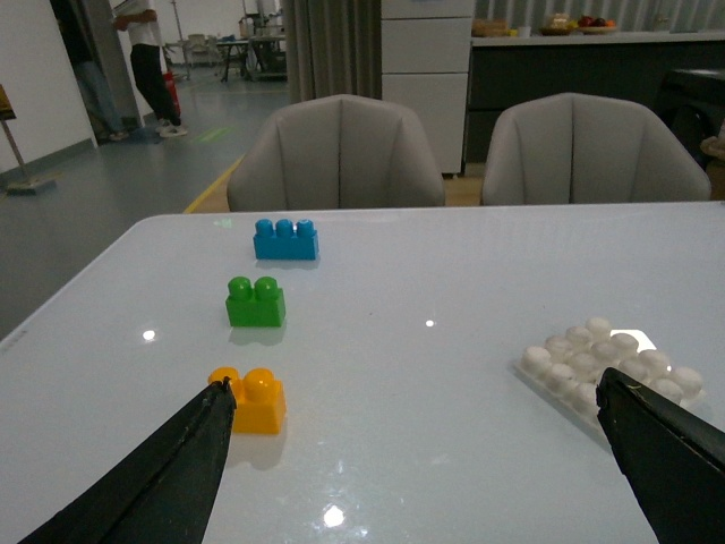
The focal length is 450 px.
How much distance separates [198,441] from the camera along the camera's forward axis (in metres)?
0.082

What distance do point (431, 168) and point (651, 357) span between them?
1.999 ft

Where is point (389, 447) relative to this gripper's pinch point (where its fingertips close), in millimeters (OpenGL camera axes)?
(15, -126, -294)

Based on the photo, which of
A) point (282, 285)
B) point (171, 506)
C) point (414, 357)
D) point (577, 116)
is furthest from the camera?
point (577, 116)

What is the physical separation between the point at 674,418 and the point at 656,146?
1.040 m

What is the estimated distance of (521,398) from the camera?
43.8 cm

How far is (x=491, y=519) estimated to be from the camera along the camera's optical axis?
337 mm

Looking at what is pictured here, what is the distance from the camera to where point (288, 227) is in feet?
2.238

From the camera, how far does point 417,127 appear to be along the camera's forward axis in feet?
3.215

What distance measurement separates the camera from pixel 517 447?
0.390m

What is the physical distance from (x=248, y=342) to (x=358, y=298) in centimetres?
15.6

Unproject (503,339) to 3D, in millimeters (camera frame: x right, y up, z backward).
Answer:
(162, -70, -519)

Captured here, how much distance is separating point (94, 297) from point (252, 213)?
34.2 centimetres

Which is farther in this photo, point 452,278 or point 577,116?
point 577,116

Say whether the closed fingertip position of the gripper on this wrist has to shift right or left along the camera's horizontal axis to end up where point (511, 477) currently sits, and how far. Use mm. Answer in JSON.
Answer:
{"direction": "right", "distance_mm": 112}

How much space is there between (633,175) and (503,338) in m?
0.644

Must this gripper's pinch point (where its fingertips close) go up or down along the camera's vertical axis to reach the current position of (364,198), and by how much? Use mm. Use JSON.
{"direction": "up", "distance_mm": 198}

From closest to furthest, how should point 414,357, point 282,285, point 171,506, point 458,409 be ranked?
point 171,506 → point 458,409 → point 414,357 → point 282,285

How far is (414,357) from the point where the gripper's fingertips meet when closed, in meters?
0.404

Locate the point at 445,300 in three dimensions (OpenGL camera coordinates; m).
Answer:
(0.110, -0.029, -0.595)

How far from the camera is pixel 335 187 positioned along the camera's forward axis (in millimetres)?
1005

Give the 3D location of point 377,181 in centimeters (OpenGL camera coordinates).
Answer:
(3.4, 21.1, -99.0)

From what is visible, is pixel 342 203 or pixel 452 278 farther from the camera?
pixel 342 203

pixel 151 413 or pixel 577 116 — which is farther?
pixel 577 116

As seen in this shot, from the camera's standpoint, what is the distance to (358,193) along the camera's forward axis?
3.284 feet

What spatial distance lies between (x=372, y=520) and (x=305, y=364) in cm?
19.2

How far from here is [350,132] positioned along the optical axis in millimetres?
974
